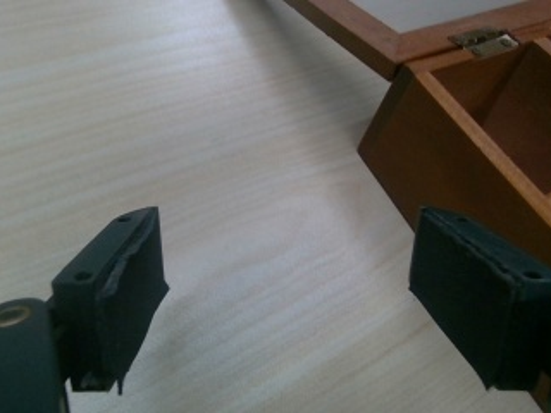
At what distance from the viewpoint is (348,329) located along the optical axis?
0.138 metres

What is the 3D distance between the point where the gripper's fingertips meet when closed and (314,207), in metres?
0.051

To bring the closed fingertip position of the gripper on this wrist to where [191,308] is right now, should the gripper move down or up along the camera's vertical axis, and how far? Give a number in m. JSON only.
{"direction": "down", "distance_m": 0.029}

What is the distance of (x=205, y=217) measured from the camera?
0.152 metres

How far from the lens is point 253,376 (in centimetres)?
12.6

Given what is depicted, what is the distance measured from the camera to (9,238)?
0.442ft

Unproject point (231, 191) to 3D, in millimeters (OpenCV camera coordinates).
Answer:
(-19, -6, 160)

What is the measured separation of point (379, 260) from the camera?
0.154 metres

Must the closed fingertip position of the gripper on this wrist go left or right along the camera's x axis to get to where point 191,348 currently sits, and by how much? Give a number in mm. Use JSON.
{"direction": "left", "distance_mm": 31}

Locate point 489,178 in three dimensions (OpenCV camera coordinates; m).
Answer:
(0.070, -0.009, 0.127)

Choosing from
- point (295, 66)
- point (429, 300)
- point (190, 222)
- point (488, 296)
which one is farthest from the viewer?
point (295, 66)

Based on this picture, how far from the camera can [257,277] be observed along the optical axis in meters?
0.143

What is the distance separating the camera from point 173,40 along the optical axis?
20.1 cm

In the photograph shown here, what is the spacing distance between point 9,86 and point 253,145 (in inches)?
4.74

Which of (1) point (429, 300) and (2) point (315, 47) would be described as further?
(2) point (315, 47)

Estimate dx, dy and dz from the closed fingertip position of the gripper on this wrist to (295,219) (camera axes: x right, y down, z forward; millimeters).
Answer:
(6, -2, 44)

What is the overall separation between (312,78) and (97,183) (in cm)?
12.2

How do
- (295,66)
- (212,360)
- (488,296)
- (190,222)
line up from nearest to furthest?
(488,296), (212,360), (190,222), (295,66)

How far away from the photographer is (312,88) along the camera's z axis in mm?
198

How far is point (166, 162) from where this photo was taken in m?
0.162

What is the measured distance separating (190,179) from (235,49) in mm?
89

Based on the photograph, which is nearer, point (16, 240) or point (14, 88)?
point (16, 240)

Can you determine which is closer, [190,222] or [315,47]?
[190,222]

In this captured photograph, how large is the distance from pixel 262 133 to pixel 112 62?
0.285ft

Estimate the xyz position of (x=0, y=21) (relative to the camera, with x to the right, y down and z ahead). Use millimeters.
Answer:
(-147, -99, 189)

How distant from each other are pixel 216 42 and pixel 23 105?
103 millimetres
